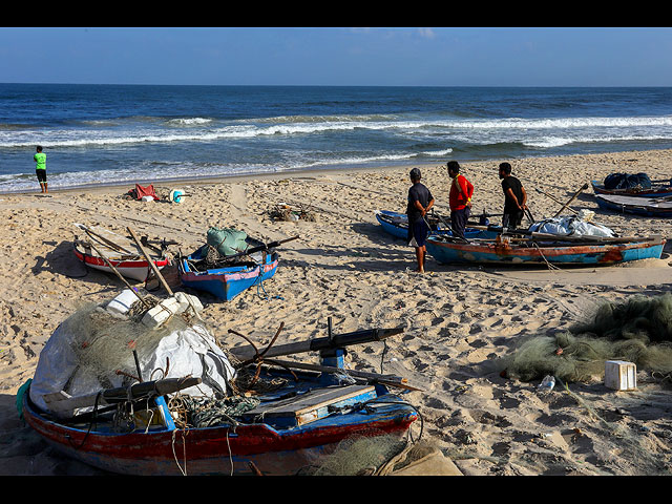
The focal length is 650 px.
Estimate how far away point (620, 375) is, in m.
6.180
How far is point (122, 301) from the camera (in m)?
5.703
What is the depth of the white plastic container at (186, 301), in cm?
583.2
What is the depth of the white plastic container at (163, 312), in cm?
550.0
